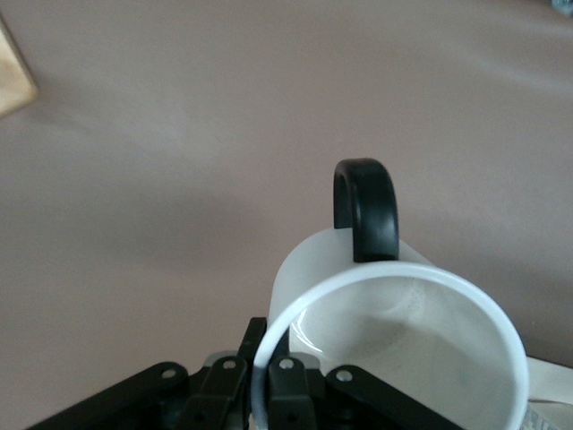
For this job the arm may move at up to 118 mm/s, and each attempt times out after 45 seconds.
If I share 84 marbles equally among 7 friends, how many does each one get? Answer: 12 marbles each
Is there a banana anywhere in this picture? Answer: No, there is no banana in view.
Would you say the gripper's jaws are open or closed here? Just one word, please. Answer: Closed
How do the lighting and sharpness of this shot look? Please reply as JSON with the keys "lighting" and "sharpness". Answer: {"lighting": "dim and soft", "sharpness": "slightly soft"}
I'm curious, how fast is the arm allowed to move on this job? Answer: The arm may move at up to 118 mm/s.
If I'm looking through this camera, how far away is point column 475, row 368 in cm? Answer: ~14cm
